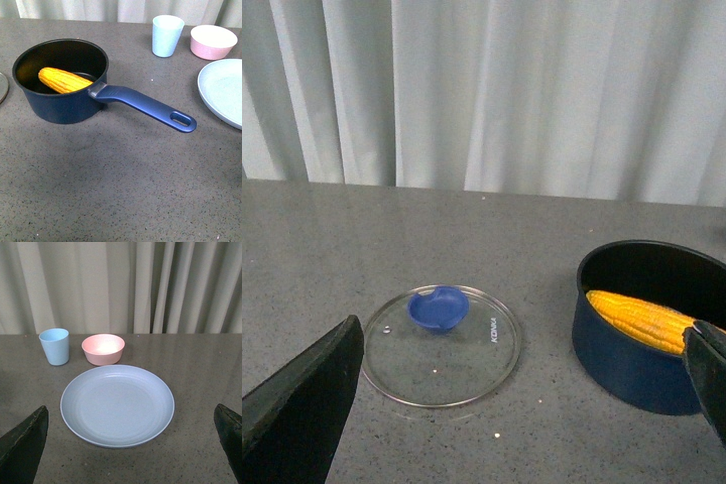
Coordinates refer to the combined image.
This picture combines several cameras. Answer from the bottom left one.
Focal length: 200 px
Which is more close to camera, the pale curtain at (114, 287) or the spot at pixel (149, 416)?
spot at pixel (149, 416)
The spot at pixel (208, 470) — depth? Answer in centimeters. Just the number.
30.6
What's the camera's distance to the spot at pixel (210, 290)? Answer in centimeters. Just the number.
67.5
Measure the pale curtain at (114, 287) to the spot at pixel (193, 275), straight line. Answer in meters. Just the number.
0.249
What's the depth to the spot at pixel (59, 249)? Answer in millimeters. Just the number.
577
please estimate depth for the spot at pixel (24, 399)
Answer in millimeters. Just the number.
429
